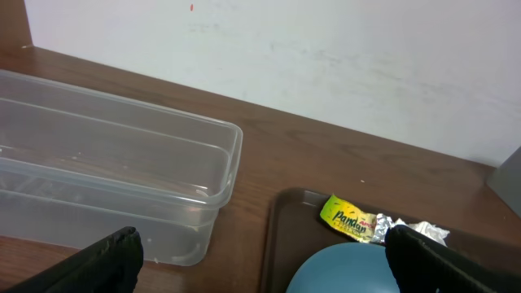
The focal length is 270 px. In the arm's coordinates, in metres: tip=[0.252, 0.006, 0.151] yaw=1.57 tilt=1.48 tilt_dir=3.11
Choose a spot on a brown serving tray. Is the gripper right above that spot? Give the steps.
Brown serving tray: pixel (280, 236)
Spot straight below the gripper: below the image
Error right in the image: about 0.066 m
Error up in the image: about 0.144 m
Image right, in the arm's axes = (cos(yaw), sin(yaw)) = (cos(1.57), sin(1.57)) = (0.001, 1.000)
Image up, in the arm's axes = (-sin(yaw), cos(yaw)) = (-1.000, 0.001)
Move = error right * image right + error up * image up = 0.066 * (0.001, 1.000) + 0.144 * (-1.000, 0.001) = (-0.144, 0.066) m
New position = tip + move = (0.252, 0.006) + (-0.144, 0.066) = (0.108, 0.072) m
Length of the move = sqrt((-0.144)^2 + 0.066^2) = 0.158 m
Lined up (within 0.02 m)? 0.158 >= 0.02, so no
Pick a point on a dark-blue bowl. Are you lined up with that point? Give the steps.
Dark-blue bowl: pixel (342, 268)
Spot straight below the gripper: below the image
Error right in the image: about 0.121 m
Error up in the image: about 0.097 m
Image right, in the arm's axes = (cos(yaw), sin(yaw)) = (cos(1.57), sin(1.57)) = (0.001, 1.000)
Image up, in the arm's axes = (-sin(yaw), cos(yaw)) = (-1.000, 0.001)
Move = error right * image right + error up * image up = 0.121 * (0.001, 1.000) + 0.097 * (-1.000, 0.001) = (-0.097, 0.121) m
New position = tip + move = (0.252, 0.006) + (-0.097, 0.121) = (0.155, 0.127) m
Length of the move = sqrt((-0.097)^2 + 0.121^2) = 0.155 m
Lined up (within 0.02 m)? 0.155 >= 0.02, so no
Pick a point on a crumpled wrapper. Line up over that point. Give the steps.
Crumpled wrapper: pixel (353, 220)
Spot straight below the gripper: below the image
Error right in the image: about 0.156 m
Error up in the image: about 0.169 m
Image right, in the arm's axes = (cos(yaw), sin(yaw)) = (cos(1.57), sin(1.57)) = (0.001, 1.000)
Image up, in the arm's axes = (-sin(yaw), cos(yaw)) = (-1.000, 0.001)
Move = error right * image right + error up * image up = 0.156 * (0.001, 1.000) + 0.169 * (-1.000, 0.001) = (-0.169, 0.156) m
New position = tip + move = (0.252, 0.006) + (-0.169, 0.156) = (0.083, 0.162) m
Length of the move = sqrt((-0.169)^2 + 0.156^2) = 0.230 m
Lined up before moving (within 0.02 m)? 0.230 >= 0.02, so no
